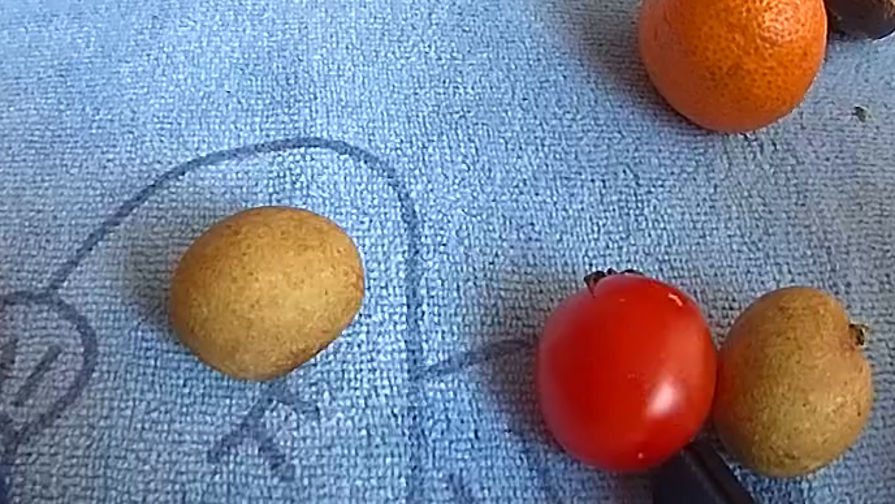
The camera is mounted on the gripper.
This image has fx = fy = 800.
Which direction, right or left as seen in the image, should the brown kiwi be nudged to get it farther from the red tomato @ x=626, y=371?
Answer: left
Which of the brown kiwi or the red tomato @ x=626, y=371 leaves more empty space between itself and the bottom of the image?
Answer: the brown kiwi
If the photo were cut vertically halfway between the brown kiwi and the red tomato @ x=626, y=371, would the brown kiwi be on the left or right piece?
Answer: left
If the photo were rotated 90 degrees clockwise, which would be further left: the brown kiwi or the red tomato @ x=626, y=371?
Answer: the red tomato
